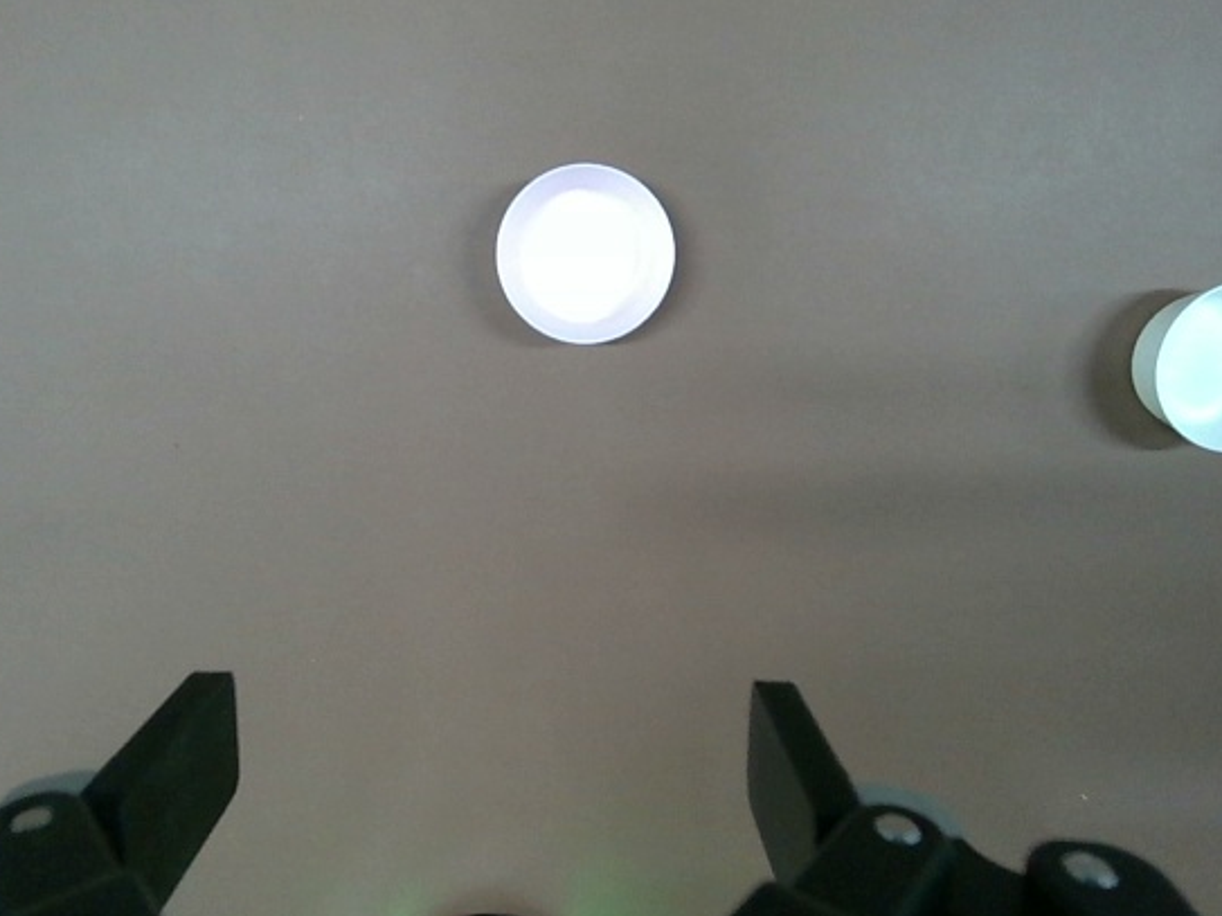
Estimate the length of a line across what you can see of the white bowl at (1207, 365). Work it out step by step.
Physical size ≈ 10.4 cm
Opposite edges: (1196, 295), (1196, 446)
Apparent size = 446 − 295 = 151 px
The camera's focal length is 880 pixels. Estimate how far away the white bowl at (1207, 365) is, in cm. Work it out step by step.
Depth = focal length × physical size ÷ apparent size = 880 × 10.4 ÷ 151 = 60.6 cm
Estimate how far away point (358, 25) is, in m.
0.613
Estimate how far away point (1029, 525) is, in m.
0.653
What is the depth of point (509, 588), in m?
0.665
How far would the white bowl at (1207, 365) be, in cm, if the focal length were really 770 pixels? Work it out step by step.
Depth = focal length × physical size ÷ apparent size = 770 × 10.4 ÷ 151 = 53.0 cm
